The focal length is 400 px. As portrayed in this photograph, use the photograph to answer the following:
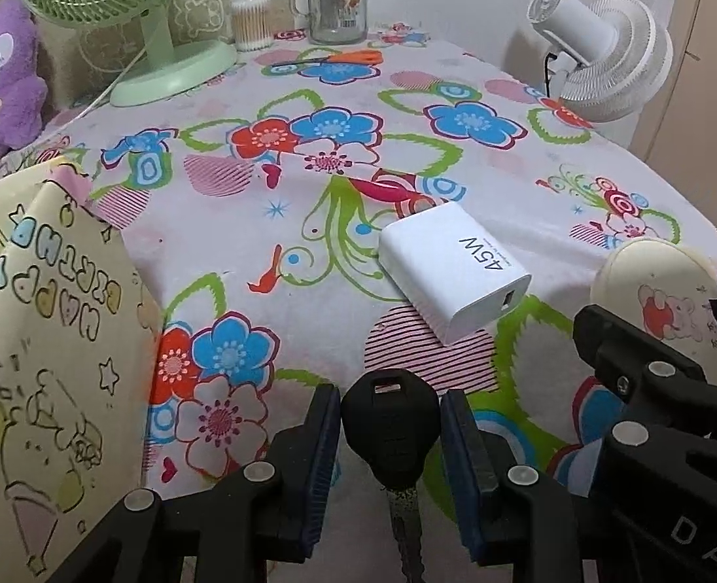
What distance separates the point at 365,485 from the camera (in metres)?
0.13

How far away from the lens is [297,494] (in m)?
0.07

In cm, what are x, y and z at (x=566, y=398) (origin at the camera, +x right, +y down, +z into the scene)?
(8.6, 4.5, 14.8)

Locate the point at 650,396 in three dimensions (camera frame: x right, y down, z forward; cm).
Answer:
(6.3, 2.3, 6.8)

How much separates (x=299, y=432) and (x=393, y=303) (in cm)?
9.9

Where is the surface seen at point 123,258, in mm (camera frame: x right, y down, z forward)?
(-95, -13, 142)

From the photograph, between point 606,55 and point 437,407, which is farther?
point 606,55

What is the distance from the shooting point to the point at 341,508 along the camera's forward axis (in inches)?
5.04

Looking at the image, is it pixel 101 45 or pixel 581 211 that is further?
pixel 101 45

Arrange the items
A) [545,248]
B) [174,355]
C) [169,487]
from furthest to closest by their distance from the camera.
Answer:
[545,248], [174,355], [169,487]

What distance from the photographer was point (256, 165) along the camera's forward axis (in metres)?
0.24

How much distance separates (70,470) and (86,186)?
93 mm

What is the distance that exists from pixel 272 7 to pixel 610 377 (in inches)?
22.39

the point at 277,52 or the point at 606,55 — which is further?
the point at 606,55

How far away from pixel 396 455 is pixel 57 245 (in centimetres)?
12.3

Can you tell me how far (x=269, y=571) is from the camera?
0.371 ft

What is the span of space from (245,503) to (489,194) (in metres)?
0.22

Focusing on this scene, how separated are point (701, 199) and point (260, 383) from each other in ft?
4.29

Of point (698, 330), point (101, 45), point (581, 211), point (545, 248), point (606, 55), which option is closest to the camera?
point (698, 330)

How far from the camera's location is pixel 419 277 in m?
0.17

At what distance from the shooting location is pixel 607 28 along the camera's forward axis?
503 mm

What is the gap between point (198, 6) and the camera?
17.32 inches

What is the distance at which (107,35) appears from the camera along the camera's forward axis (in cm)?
40.4
